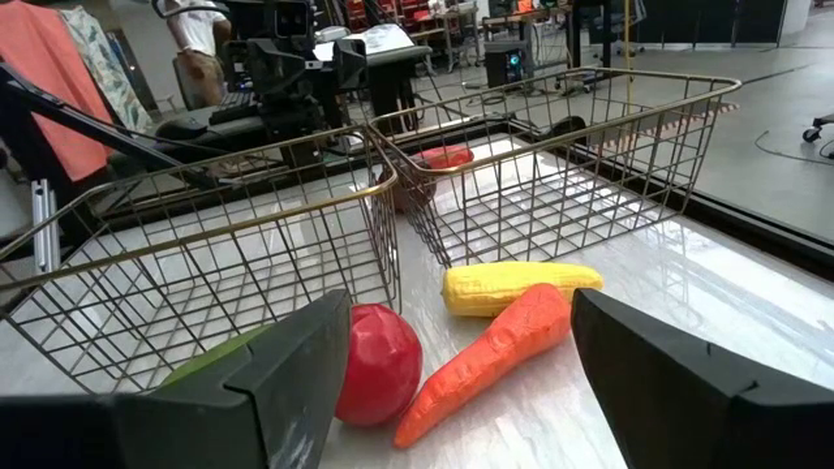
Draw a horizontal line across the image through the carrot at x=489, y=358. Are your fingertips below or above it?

The fingertips appear above the carrot at x=489, y=358 in the image.

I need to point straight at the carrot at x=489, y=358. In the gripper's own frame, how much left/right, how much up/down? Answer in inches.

It's 1.2 in to the right and 4.2 in down in the gripper's frame.

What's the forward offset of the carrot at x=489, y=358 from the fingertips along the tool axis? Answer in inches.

Close to 4.8 in.

